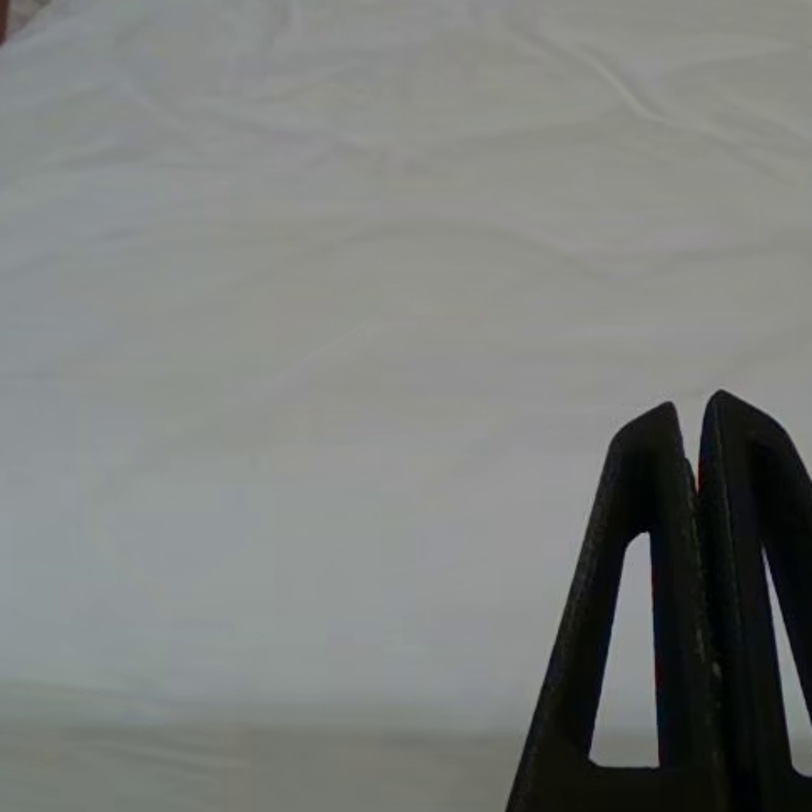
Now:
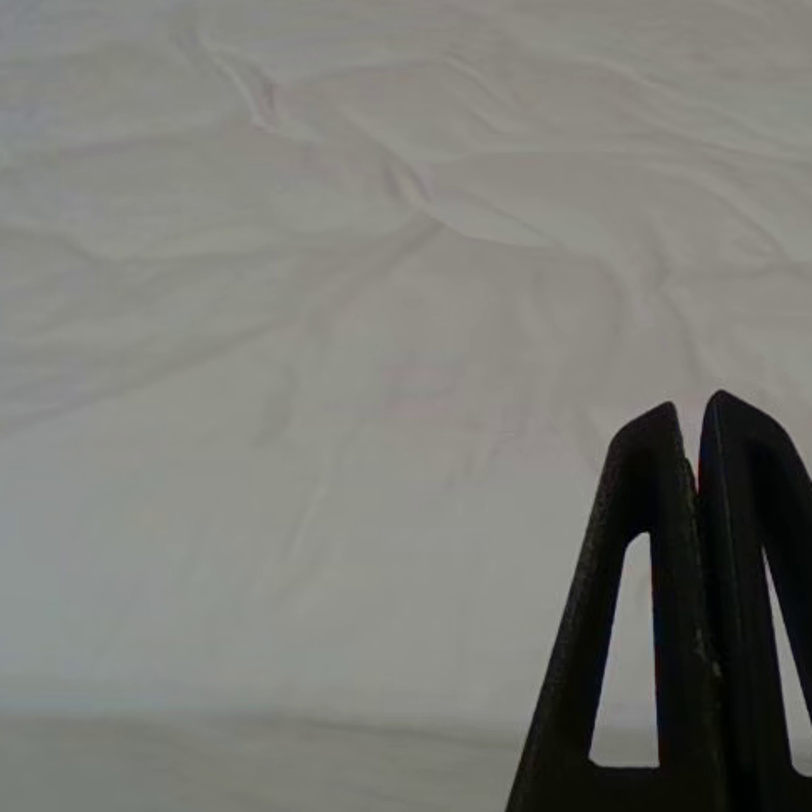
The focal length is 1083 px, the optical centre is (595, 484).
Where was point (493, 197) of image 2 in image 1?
out of view
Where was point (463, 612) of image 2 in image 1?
out of view
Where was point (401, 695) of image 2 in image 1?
out of view
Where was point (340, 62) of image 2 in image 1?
[701, 54]
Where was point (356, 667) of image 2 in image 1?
out of view
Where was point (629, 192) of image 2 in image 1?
out of view
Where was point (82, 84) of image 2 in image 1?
[443, 75]
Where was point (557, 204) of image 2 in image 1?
out of view
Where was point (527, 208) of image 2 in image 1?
out of view
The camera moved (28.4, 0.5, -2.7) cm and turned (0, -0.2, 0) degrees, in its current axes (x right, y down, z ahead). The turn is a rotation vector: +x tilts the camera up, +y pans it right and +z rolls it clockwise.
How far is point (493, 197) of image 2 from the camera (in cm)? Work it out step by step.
Same point in image 1: out of view, so can't triangulate
Depth: about 68.0 cm
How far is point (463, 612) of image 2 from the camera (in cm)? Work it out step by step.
Same point in image 1: out of view, so can't triangulate
Depth: about 45.0 cm
